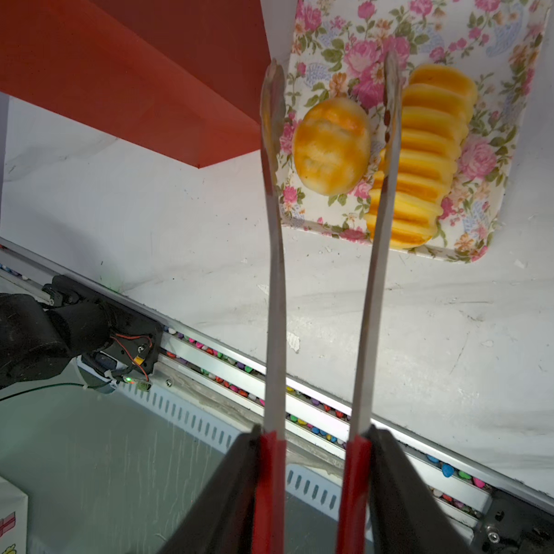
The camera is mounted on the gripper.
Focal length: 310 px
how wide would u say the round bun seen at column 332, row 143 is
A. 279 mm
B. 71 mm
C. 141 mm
B
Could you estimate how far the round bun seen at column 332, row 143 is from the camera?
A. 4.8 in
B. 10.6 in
B
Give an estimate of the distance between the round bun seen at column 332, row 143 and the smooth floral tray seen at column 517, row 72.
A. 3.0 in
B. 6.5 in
B
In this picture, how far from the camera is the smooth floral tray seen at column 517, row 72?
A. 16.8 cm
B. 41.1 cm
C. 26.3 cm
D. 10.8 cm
C
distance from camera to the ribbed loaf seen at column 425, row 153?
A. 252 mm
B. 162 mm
A
